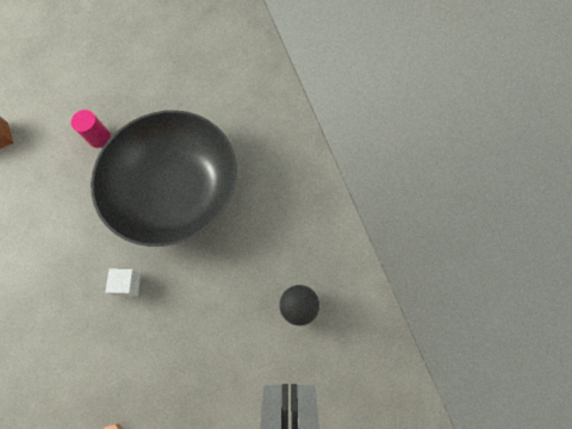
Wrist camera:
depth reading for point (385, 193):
136 centimetres
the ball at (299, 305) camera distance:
42 centimetres
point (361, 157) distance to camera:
140 centimetres
